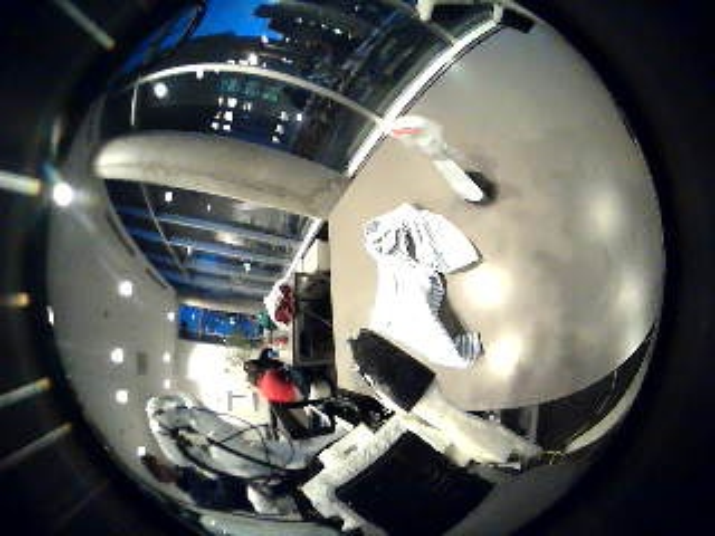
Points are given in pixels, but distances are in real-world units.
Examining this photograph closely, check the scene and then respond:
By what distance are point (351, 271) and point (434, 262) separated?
40.4 cm

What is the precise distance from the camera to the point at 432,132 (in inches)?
6.94

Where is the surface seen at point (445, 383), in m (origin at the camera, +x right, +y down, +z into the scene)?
(0.186, 0.251, 0.284)

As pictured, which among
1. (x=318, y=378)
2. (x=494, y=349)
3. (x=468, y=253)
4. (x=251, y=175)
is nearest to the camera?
(x=494, y=349)

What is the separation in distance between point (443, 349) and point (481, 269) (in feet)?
0.55

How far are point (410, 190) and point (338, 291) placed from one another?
1.695 feet

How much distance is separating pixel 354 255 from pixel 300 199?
1313mm

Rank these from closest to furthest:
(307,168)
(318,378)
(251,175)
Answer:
(251,175) → (307,168) → (318,378)

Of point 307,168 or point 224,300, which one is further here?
point 224,300

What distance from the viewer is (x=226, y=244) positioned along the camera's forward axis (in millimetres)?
3203

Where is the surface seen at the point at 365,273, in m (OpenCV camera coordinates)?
(0.029, 0.034, 0.612)

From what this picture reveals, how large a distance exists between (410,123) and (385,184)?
1.460 ft

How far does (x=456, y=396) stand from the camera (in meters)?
0.25

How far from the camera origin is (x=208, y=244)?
296.2cm

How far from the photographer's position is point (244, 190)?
1.42 m

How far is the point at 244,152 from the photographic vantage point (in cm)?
122.0

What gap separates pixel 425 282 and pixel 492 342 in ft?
0.60

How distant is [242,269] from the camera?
4.31 meters

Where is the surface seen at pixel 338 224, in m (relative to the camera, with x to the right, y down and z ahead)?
(-0.103, -0.216, 0.904)

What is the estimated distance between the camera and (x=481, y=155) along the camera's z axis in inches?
11.38

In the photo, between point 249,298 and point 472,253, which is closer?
point 472,253

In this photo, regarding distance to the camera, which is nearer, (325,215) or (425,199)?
(425,199)

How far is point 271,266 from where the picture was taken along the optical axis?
477.1 centimetres
